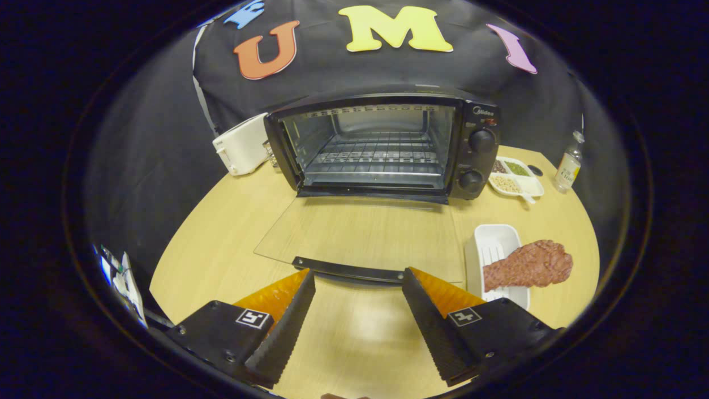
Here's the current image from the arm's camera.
**Question:** depth from camera for the surface at 343,325
(A) 0.092 m
(B) 0.169 m
(C) 0.310 m
**Answer:** B

**Question:** Tell me the distance from the viewpoint to the surface at 477,300.
(A) 0.039 m
(B) 0.021 m
(C) 0.139 m
(D) 0.074 m
**Answer:** D

**Question:** What's the camera depth reading for the surface at 397,256?
(A) 0.236 m
(B) 0.511 m
**Answer:** A

**Question:** How much distance lies between the surface at 266,235 and the surface at 397,256, point to point?
(A) 0.239 m
(B) 0.486 m
**Answer:** A

**Question:** Depth reading at the surface at 433,209?
(A) 0.174 m
(B) 0.104 m
(C) 0.484 m
(D) 0.290 m
**Answer:** D

**Question:** Next, the distance between the surface at 477,300 and the surface at 385,228.
(A) 0.095 m
(B) 0.140 m
(C) 0.207 m
**Answer:** C

